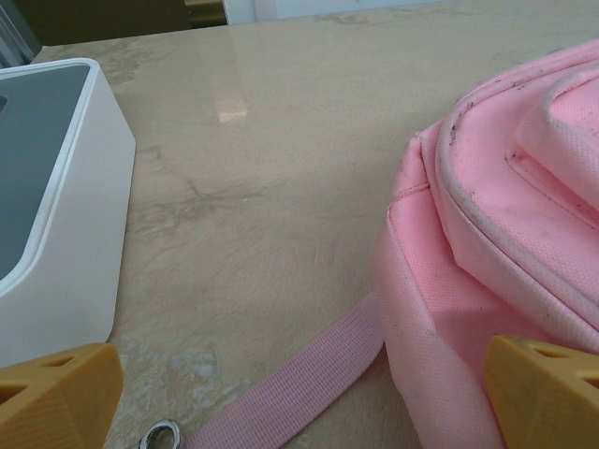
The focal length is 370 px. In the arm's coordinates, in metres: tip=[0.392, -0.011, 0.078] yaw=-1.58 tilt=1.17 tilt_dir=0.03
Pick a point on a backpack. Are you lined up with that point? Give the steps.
Backpack: at (505, 234)
Where the gripper would land, going straight down: (316, 420)
Error right in the image ~ 0.056 m
Error up in the image ~ 0.029 m
Image right, in the arm's axes = (cos(yaw), sin(yaw)) = (cos(-1.58), sin(-1.58)) = (-0.009, -1.000)
Image up, in the arm's axes = (-sin(yaw), cos(yaw)) = (1.000, -0.009)
Move = error right * image right + error up * image up = 0.056 * (-0.009, -1.000) + 0.029 * (1.000, -0.009) = (0.028, -0.056) m
New position = tip + move = (0.392, -0.011) + (0.028, -0.056) = (0.420, -0.067) m
Length of the move = sqrt(0.028**2 + (-0.056)**2) = 0.063 m
Lined up (within 0.02 m)? 0.063 >= 0.02, so no
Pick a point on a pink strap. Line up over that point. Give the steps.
Pink strap: at (309, 379)
Where the gripper would land, going straight down: (316, 420)
Error right in the image ~ -0.002 m
Error up in the image ~ 0.015 m
Image right, in the arm's axes = (cos(yaw), sin(yaw)) = (cos(-1.58), sin(-1.58)) = (-0.009, -1.000)
Image up, in the arm's axes = (-sin(yaw), cos(yaw)) = (1.000, -0.009)
Move = error right * image right + error up * image up = -0.002 * (-0.009, -1.000) + 0.015 * (1.000, -0.009) = (0.015, 0.002) m
New position = tip + move = (0.392, -0.011) + (0.015, 0.002) = (0.407, -0.009) m
Length of the move = sqrt(0.015**2 + 0.002**2) = 0.015 m
Lined up already (within 0.02 m)? 0.015 < 0.02, so yes
